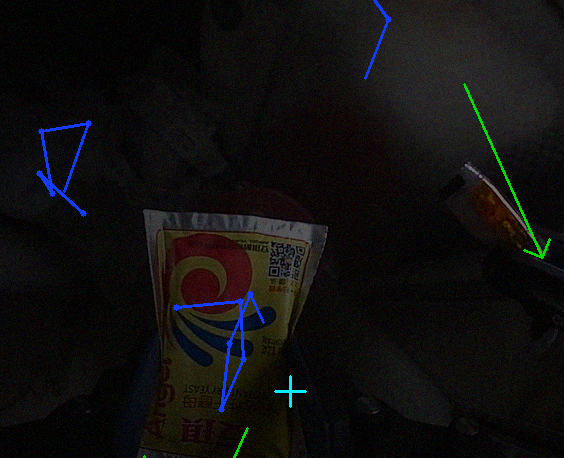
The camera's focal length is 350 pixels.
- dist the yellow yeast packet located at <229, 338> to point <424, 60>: 0.231 m.
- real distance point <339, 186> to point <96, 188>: 0.328 m.
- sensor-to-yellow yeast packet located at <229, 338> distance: 0.107 m.
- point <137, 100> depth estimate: 0.422 m.
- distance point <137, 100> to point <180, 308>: 0.409 m.
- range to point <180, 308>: 0.107 m.
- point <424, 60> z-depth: 0.219 m.
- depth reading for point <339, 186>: 0.471 m.
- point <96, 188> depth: 0.407 m.
